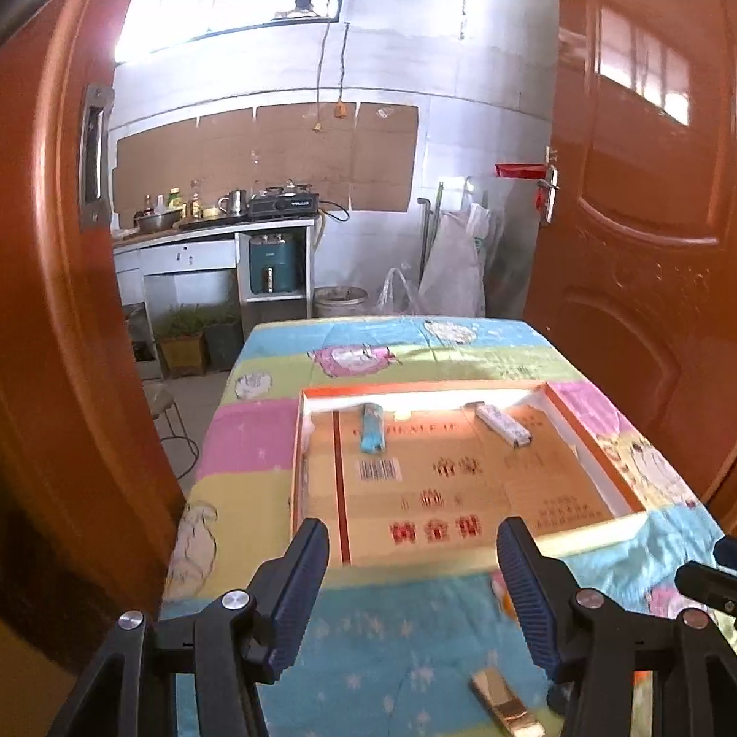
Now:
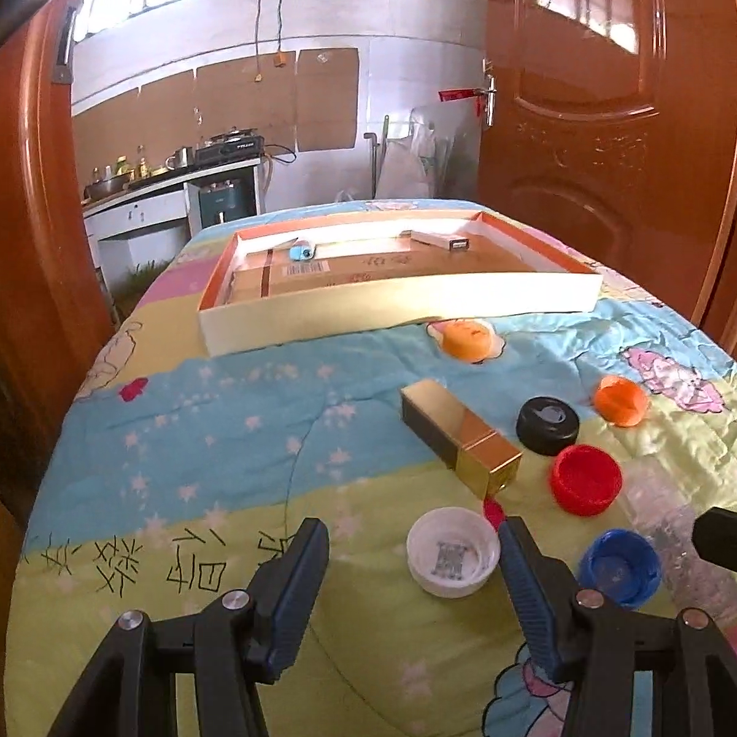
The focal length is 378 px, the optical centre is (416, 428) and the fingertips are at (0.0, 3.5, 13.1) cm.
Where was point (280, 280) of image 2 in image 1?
[355, 490]
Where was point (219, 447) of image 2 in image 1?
[331, 703]
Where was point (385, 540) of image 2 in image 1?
out of view
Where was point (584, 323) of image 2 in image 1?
[622, 560]
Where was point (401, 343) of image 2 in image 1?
[470, 600]
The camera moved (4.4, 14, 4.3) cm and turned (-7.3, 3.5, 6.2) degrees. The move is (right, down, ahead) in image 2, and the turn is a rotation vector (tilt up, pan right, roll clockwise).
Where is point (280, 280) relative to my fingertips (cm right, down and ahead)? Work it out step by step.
In image 1: (355, 490)
Lens distortion: too large to triangulate
Depth by eye ~ 28.2 cm
Right of the camera ~ -11.2 cm
Down from the camera ~ -12.2 cm
From the fingertips = (right, down, depth) - fingertips = (-11.2, -12.2, 28.2) - (0.0, 3.5, 13.1) = (-11.2, -15.7, 15.1) cm
Between the fingers? no
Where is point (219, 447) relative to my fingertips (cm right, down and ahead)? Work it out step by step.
In image 1: (331, 703)
Lens distortion: too large to triangulate
Depth by eye ~ 15.8 cm
Right of the camera ~ -9.1 cm
Down from the camera ~ 0.9 cm
From the fingertips = (right, down, depth) - fingertips = (-9.1, 0.9, 15.8) - (0.0, 3.5, 13.1) = (-9.1, -2.6, 2.7) cm
Between the fingers? no
